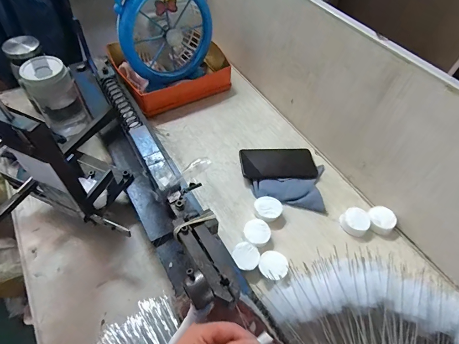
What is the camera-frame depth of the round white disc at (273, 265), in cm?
47.4
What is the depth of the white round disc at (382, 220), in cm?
54.7
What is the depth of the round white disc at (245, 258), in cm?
49.4
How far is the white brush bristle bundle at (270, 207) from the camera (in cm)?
54.8
